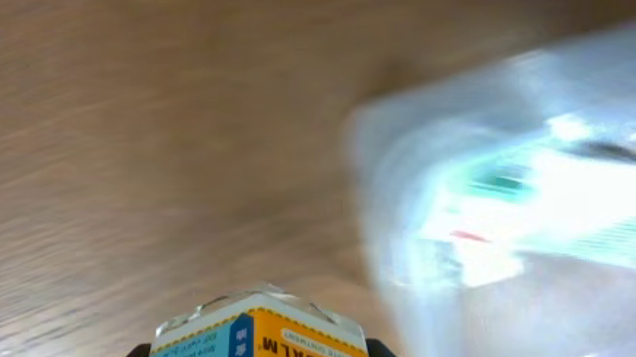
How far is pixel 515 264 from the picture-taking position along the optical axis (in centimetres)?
26.9

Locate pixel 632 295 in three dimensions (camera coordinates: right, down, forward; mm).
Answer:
(183, 69, 296)

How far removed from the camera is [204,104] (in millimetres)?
201

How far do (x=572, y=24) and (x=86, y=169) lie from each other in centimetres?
22.5

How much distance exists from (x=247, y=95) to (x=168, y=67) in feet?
0.114

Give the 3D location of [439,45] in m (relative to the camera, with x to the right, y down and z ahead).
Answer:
(0.052, -0.058, 0.216)

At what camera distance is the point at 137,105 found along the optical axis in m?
0.194

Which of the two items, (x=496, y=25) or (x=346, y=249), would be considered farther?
(x=346, y=249)

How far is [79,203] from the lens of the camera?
20.2 cm

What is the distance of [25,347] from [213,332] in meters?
0.201

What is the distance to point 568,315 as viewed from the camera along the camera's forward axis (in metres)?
0.291

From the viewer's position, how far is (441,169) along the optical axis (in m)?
0.237

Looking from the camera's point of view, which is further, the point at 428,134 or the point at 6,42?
the point at 428,134

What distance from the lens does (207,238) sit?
0.222 m

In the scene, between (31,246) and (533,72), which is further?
(533,72)

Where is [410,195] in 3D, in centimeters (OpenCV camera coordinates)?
(4.4, 0.9, 23.8)

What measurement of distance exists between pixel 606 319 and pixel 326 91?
0.744ft

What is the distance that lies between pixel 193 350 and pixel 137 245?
0.153 metres

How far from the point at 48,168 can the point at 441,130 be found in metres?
0.178

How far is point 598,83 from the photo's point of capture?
239 mm

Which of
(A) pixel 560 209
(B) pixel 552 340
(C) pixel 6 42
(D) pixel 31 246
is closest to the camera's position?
(C) pixel 6 42

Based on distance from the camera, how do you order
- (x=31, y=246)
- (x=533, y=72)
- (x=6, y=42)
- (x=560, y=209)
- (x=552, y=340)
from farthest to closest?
(x=552, y=340), (x=560, y=209), (x=533, y=72), (x=31, y=246), (x=6, y=42)

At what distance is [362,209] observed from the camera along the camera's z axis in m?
0.235
